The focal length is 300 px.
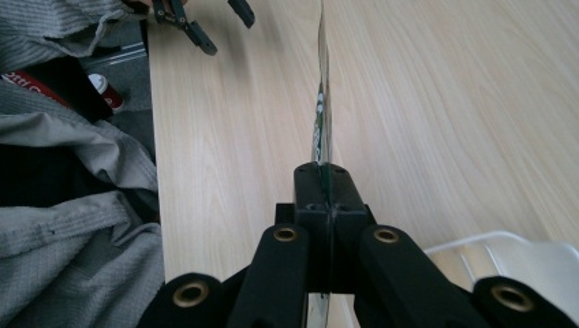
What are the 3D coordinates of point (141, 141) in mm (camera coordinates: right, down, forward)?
(-247, -37, 494)

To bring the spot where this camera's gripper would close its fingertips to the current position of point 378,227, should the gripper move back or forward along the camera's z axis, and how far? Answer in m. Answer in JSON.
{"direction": "back", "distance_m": 0.038}

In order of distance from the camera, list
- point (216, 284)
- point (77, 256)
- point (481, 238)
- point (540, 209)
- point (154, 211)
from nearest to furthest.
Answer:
point (216, 284) → point (481, 238) → point (540, 209) → point (77, 256) → point (154, 211)

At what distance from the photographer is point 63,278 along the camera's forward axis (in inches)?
14.58

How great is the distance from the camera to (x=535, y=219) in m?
0.306

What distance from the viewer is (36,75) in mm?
508

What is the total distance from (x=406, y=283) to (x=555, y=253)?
25.6 cm

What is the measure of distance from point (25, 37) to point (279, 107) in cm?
36.2

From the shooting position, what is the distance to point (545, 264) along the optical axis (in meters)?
0.239

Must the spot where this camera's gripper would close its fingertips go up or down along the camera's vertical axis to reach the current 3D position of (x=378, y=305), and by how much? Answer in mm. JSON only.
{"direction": "down", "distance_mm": 23}

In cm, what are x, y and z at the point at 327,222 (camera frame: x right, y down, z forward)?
(1.0, 1.6, 8.1)

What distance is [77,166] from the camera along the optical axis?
428mm

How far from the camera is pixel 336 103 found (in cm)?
37.9

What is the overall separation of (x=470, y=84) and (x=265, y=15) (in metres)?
0.297

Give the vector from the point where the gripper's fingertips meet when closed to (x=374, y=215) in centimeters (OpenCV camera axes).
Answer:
(8.6, 5.0, 21.4)

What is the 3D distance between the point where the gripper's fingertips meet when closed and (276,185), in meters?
0.243

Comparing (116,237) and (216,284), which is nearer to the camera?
(216,284)

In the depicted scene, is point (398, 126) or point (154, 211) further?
point (154, 211)

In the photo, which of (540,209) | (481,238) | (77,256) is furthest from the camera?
(77,256)

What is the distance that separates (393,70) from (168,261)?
0.362 metres

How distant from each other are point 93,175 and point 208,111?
0.677 feet

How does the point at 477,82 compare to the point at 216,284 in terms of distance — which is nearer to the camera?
the point at 216,284

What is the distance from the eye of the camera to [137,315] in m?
0.387

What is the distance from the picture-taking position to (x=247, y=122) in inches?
15.22

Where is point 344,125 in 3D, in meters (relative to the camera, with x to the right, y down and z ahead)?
(0.069, -0.048, 0.367)

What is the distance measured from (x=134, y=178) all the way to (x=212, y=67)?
209 mm

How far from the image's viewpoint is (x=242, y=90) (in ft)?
1.327
